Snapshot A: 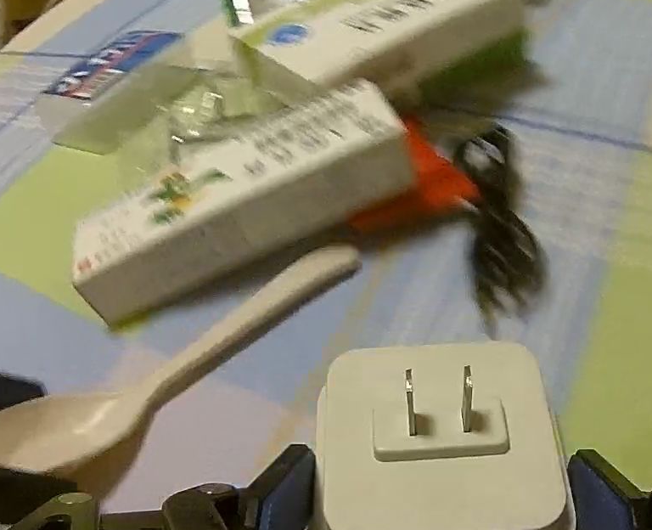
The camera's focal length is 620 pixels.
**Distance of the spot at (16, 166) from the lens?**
0.331 metres

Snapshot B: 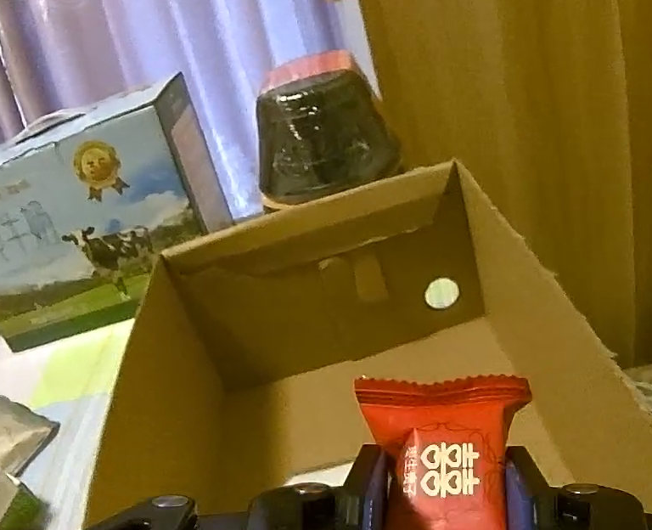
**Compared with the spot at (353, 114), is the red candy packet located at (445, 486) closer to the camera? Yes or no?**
yes

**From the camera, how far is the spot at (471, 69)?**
0.694 metres

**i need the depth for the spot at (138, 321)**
0.355 metres

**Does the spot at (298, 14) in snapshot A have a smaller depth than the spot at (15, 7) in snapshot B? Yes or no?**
yes

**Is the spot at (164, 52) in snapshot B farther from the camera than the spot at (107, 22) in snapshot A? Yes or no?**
yes

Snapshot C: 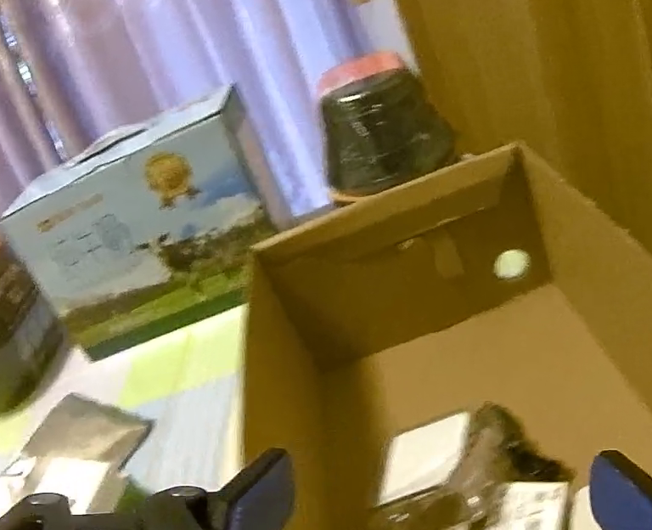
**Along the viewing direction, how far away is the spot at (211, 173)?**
0.603 metres

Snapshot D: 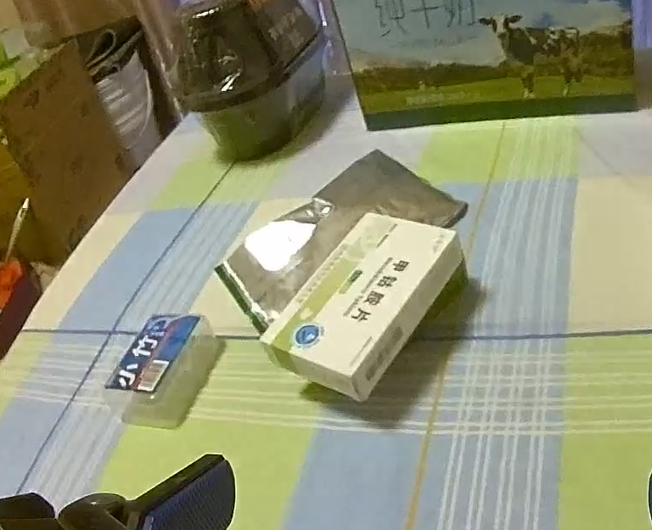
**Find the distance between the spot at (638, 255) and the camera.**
0.403 metres

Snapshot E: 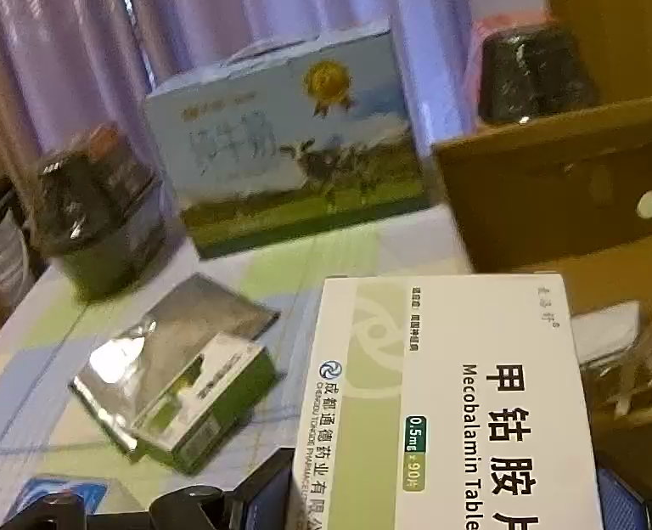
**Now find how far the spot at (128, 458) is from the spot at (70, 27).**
1.427 metres

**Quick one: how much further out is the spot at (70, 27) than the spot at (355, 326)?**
1.381 metres

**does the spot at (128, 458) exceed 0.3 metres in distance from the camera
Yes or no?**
yes

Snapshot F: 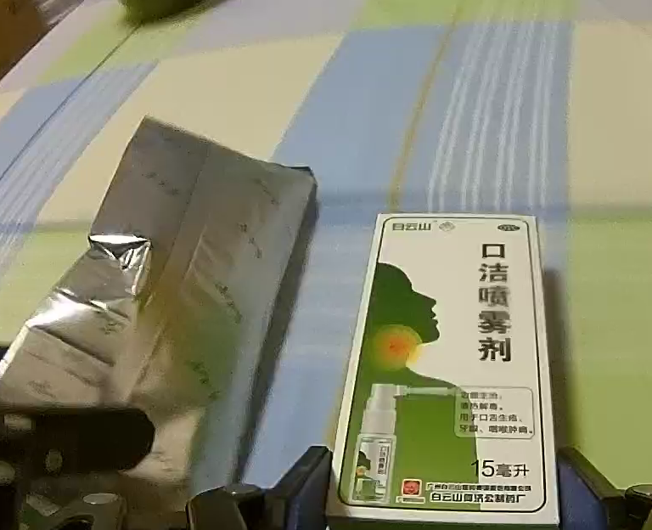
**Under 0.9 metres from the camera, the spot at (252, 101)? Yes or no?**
yes

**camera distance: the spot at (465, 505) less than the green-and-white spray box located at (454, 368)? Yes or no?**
yes

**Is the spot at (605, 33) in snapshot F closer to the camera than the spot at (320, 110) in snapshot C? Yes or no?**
yes

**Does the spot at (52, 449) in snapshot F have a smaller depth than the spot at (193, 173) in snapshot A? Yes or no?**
yes

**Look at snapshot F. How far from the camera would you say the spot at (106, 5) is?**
0.601 metres

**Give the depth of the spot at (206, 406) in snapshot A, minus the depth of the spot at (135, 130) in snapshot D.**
-1.418 metres

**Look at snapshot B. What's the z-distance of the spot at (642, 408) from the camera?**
0.188 metres

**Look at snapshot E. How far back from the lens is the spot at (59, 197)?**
0.667 metres

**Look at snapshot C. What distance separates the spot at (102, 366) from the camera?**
0.693 metres

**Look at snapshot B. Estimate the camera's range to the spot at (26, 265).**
0.602 metres

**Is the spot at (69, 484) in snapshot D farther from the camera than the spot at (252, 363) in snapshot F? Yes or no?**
yes

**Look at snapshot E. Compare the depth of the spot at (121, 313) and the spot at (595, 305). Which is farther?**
the spot at (121, 313)

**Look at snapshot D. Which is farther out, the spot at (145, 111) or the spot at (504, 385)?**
the spot at (145, 111)

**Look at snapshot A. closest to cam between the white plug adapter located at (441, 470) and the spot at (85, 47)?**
the white plug adapter located at (441, 470)

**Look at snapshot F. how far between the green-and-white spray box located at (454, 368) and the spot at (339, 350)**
0.087 metres

